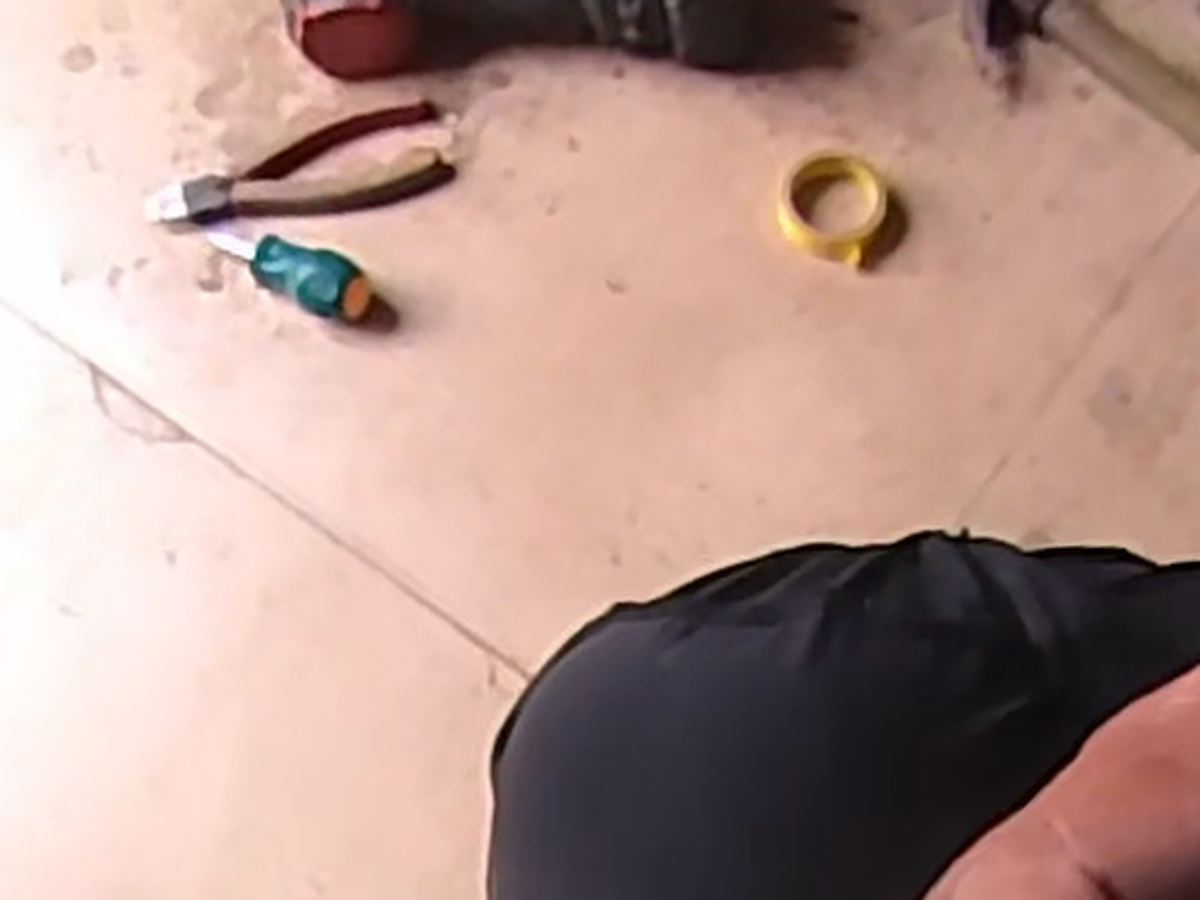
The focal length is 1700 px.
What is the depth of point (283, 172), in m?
0.873
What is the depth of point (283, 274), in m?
0.847
